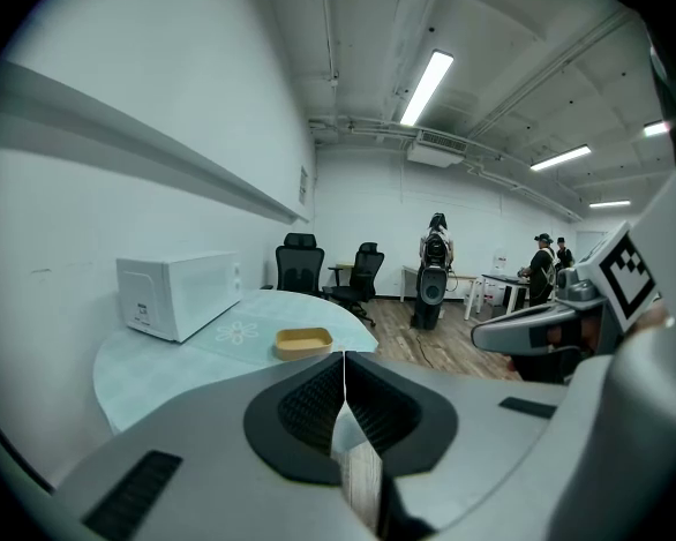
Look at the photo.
Measured from the camera, the closer of the surface at <182, 218> and the surface at <494, 298> is the surface at <182, 218>.
Out of the surface at <268, 216> and the surface at <262, 355>, the one further from the camera is the surface at <268, 216>.
Between the surface at <268, 216> and the surface at <262, 355>, the distance is 5.7 ft.
The range from the camera to the surface at <397, 133> is 8.1 ft.
